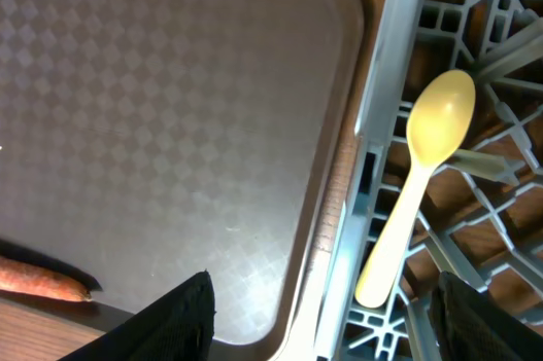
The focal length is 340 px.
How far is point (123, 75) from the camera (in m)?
0.244
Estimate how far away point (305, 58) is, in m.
0.225
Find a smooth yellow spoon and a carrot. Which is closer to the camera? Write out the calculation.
Smooth yellow spoon: pixel (440, 116), depth: about 17.9 cm
Carrot: pixel (21, 278), depth: about 25.7 cm
Comparison: 17.9 < 25.7
Closer to the camera: smooth yellow spoon
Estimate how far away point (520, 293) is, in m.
0.224
